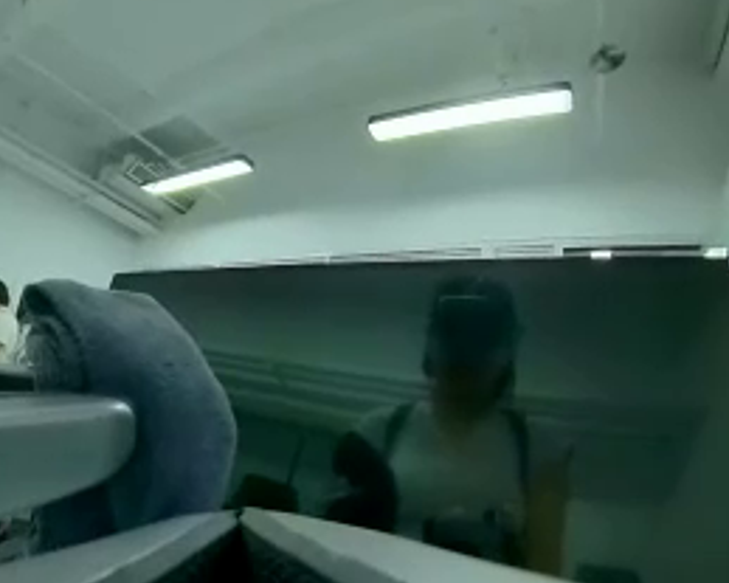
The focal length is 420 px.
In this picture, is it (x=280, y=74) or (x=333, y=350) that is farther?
(x=280, y=74)

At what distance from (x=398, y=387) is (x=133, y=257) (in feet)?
14.844

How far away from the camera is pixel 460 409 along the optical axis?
281 mm

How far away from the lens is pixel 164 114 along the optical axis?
10.269 feet

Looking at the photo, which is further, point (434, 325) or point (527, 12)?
point (527, 12)

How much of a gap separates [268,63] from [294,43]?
23.3 cm

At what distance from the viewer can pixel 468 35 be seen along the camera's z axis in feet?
8.771

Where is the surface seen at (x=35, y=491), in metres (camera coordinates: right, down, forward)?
(-0.082, 0.053, 0.081)

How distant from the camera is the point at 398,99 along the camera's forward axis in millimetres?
3305

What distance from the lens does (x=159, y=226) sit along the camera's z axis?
407.8 centimetres

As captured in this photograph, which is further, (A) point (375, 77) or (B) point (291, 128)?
(B) point (291, 128)

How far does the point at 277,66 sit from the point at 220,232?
63.56 inches

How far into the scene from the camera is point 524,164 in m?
2.947

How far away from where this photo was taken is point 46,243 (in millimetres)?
3146

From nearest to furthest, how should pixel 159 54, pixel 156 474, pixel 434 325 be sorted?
1. pixel 156 474
2. pixel 434 325
3. pixel 159 54

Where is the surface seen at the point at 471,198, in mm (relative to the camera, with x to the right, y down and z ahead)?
(753, -639, 3016)

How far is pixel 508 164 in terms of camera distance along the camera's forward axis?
2.990m

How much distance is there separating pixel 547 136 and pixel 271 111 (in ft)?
7.115

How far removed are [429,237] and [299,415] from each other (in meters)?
2.809

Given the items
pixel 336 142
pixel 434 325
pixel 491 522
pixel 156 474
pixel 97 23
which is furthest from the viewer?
pixel 336 142

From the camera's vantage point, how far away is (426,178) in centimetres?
318.3

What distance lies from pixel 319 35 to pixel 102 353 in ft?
9.763

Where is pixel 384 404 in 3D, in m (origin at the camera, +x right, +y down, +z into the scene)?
(0.015, 0.078, 0.295)
